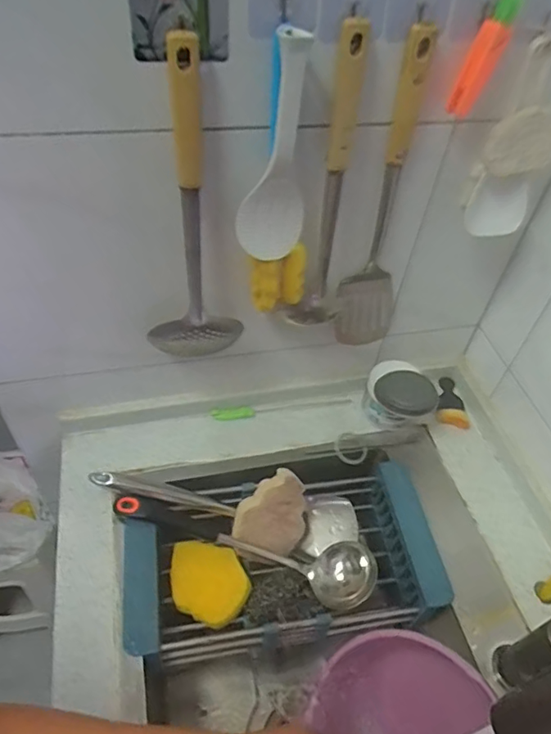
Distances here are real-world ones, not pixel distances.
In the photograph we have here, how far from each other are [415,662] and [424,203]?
467 mm

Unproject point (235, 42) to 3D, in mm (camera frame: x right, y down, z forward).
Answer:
(-33, -264, 428)

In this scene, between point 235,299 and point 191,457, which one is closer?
point 235,299

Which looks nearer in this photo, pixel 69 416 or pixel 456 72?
pixel 456 72

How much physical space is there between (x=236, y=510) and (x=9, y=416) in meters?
0.32

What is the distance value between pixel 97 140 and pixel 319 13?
213 millimetres

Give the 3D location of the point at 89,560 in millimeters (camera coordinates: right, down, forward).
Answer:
(-215, 224, 610)

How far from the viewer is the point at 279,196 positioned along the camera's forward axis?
0.50m

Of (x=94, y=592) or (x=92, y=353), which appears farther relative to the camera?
(x=92, y=353)

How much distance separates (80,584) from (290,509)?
265 millimetres

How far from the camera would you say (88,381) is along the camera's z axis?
66.8 cm

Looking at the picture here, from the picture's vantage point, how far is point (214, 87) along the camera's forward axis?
439 mm

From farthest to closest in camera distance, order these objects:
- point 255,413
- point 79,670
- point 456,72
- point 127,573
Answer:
1. point 255,413
2. point 127,573
3. point 79,670
4. point 456,72

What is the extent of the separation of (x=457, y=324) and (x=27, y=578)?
38.99 inches

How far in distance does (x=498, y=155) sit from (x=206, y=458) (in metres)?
0.50

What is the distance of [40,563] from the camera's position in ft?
3.57

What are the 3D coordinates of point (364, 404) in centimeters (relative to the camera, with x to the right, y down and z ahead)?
(13.2, 5.6, 77.8)

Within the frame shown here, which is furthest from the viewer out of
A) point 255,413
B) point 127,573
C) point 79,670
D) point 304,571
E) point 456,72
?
point 255,413

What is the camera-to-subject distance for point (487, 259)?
0.67 meters

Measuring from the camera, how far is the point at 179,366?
0.70 metres

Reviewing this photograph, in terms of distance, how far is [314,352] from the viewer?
74.3cm

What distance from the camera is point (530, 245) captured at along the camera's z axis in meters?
0.66

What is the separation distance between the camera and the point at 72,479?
66.6 cm
